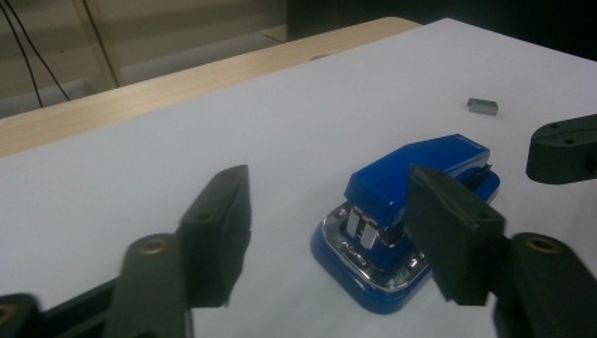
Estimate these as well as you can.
- which is deeper the surface at (149,204) or the surface at (576,188)
- the surface at (576,188)
- the surface at (354,165) vs the small grey block at (483,106), which is further away
- the small grey block at (483,106)
- From the camera, how far is the surface at (213,137)?
- about 9.3 inches
- Let me check the distance from the small grey block at (483,106) to the surface at (354,165).
- about 6.0 inches
- Which is nearer in depth, the surface at (113,173) or the surface at (521,148)?
- the surface at (113,173)
- Find the distance between the surface at (290,175) and the camera.
- about 8.3 inches
